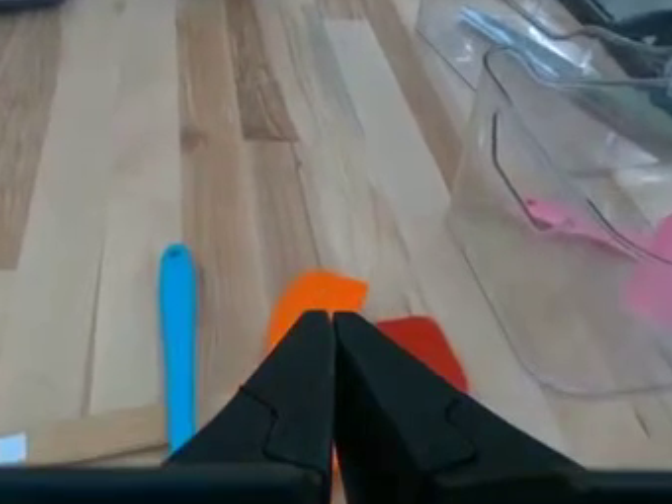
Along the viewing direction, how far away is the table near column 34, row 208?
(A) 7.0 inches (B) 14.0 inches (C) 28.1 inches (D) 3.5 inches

(B)

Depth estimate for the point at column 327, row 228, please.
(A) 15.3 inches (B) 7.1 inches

(A)

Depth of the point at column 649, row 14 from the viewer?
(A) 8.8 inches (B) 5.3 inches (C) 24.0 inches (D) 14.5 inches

(C)

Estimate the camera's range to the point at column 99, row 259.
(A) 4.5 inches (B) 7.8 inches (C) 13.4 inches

(C)

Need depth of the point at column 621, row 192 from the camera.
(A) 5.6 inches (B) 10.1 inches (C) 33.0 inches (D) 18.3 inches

(D)

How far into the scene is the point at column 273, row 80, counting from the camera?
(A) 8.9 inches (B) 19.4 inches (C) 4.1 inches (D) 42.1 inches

(B)

